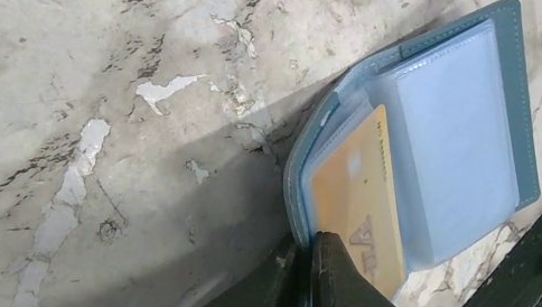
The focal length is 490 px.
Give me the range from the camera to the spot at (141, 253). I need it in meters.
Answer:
0.139 m
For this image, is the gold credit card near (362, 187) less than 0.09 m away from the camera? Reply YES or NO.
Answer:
NO
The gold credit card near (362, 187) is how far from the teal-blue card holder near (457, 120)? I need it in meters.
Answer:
0.060 m
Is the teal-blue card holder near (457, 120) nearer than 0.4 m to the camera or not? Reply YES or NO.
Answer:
YES
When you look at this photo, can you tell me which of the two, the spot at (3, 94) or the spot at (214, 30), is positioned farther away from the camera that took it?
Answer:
the spot at (214, 30)
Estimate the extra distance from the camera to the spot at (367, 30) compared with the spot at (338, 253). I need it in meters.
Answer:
0.069 m
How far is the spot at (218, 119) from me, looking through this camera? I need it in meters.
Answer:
0.150 m
